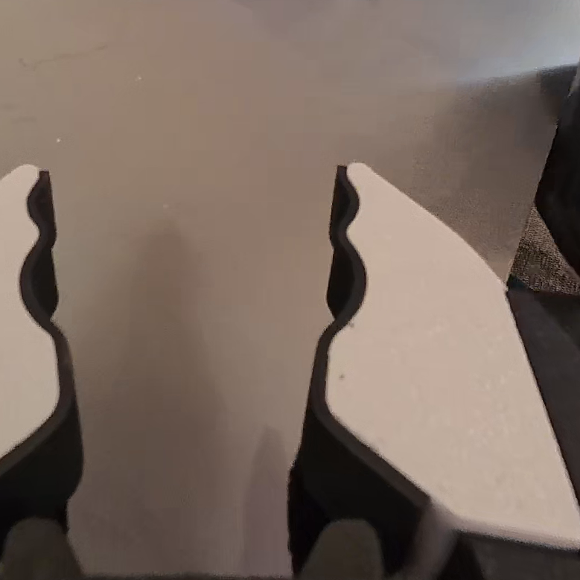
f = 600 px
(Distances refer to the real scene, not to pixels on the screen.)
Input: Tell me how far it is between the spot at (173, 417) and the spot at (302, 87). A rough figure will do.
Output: 17 cm
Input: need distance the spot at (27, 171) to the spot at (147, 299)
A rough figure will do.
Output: 9 cm
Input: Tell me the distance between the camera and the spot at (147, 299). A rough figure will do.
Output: 20 cm
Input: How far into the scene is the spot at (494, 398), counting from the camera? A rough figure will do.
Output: 8 cm
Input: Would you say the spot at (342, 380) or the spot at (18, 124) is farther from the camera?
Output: the spot at (18, 124)
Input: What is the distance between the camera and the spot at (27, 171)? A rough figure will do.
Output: 11 cm
